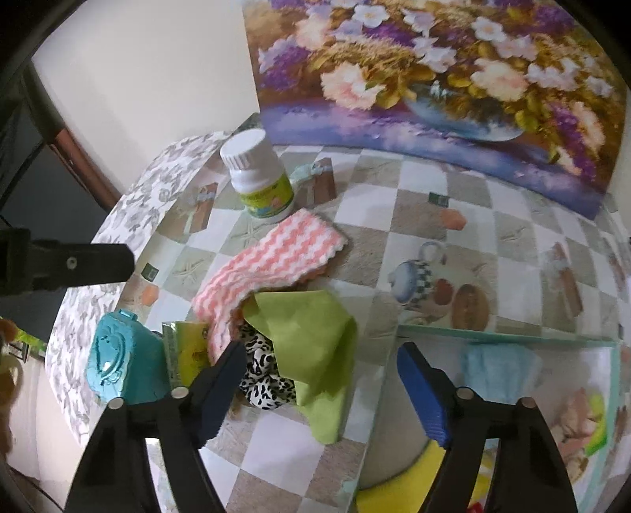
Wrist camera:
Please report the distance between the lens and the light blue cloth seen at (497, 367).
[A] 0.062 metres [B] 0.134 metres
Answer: [B]
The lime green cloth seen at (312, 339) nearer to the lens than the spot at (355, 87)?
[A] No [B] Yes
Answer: [B]
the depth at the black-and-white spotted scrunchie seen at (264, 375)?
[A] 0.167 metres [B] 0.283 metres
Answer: [A]
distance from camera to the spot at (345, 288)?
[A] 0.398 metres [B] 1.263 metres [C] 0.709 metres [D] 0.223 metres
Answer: [D]
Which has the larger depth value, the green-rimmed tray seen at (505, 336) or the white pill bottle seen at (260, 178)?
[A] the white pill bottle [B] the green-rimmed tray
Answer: [A]
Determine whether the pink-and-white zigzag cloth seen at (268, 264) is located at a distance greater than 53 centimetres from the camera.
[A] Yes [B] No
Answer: [B]
